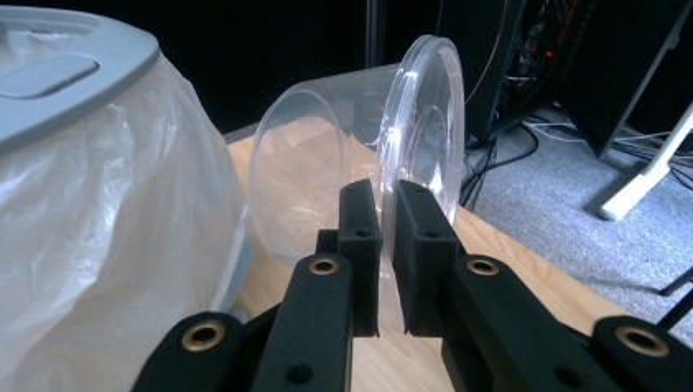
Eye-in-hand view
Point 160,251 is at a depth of 20 cm.
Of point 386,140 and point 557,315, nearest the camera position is point 386,140.
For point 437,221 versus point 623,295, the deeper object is point 623,295.
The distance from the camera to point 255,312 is 34 cm.
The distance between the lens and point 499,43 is 130 cm.
